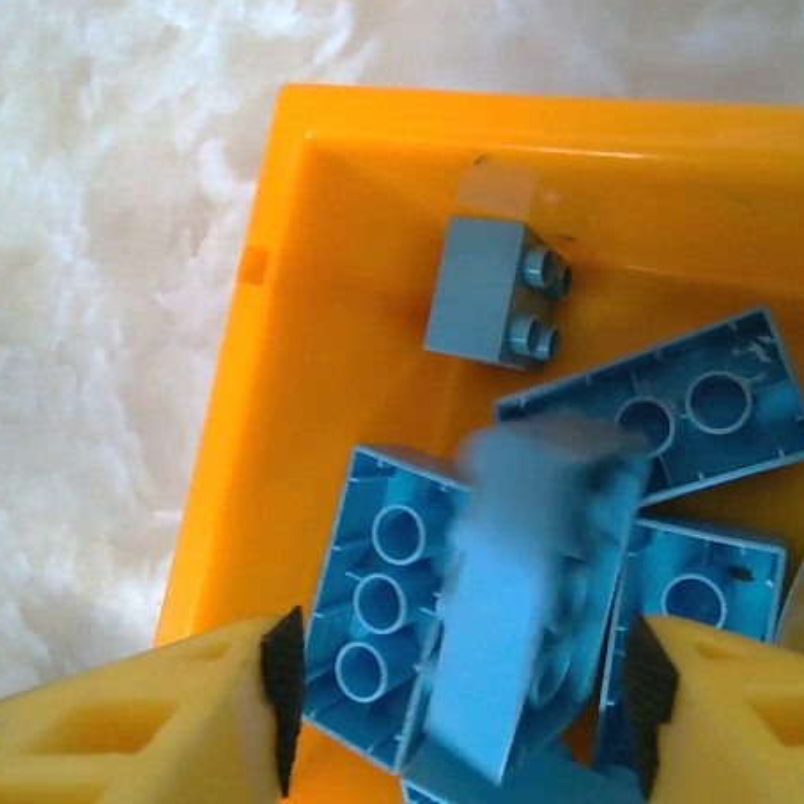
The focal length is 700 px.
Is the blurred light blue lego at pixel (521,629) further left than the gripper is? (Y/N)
N
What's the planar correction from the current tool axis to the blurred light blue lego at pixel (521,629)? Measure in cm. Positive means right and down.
[1.1, 2.3]
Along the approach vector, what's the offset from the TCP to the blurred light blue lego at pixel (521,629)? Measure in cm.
2.7
